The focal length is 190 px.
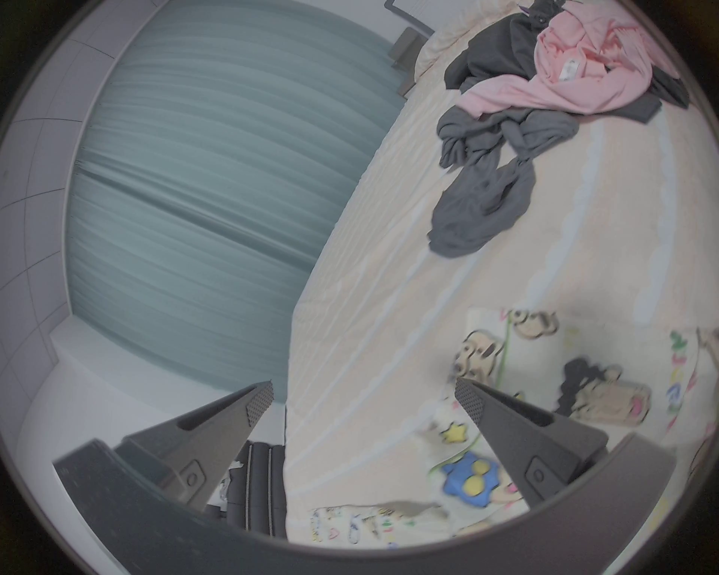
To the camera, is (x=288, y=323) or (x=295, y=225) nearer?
(x=295, y=225)

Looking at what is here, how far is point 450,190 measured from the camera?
22.7 centimetres

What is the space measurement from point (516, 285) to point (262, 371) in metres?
1.983

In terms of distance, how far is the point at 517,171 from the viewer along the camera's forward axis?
136 millimetres

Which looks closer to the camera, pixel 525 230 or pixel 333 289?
pixel 525 230

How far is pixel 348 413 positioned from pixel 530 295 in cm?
28.0

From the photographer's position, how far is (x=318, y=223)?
1.219m

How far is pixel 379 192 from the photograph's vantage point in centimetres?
52.6

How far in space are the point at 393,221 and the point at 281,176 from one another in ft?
3.398

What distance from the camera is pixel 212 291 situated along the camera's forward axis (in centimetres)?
123.6

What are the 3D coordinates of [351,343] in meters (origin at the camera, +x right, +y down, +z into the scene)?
(-0.013, 0.099, 0.340)

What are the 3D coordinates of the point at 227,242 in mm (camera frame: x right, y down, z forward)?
(-887, -304, 1132)

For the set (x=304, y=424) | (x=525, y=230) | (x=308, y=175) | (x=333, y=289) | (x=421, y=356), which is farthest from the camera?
(x=308, y=175)

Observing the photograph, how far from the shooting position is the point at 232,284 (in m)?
1.258

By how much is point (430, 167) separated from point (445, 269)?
228 mm

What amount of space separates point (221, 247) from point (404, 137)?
49.59 inches

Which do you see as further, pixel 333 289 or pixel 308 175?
pixel 308 175

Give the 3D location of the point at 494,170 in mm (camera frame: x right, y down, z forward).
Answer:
(149, -128, 165)

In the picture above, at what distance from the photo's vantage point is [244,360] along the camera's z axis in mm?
1529

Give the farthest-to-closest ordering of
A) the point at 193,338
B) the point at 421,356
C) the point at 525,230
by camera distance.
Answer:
the point at 193,338 → the point at 421,356 → the point at 525,230

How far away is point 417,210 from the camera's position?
0.303 metres

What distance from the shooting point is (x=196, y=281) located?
1.169 m

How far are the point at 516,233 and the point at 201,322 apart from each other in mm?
1865
